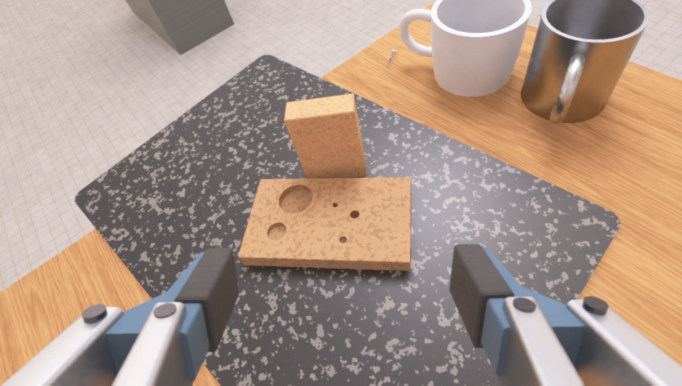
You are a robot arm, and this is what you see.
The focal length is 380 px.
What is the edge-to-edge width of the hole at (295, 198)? 30 millimetres
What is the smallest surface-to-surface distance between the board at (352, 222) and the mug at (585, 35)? 120 millimetres
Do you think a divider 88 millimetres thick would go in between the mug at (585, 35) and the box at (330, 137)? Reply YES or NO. YES
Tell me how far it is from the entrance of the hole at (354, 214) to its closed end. 9 millimetres
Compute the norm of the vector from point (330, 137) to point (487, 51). 161 millimetres
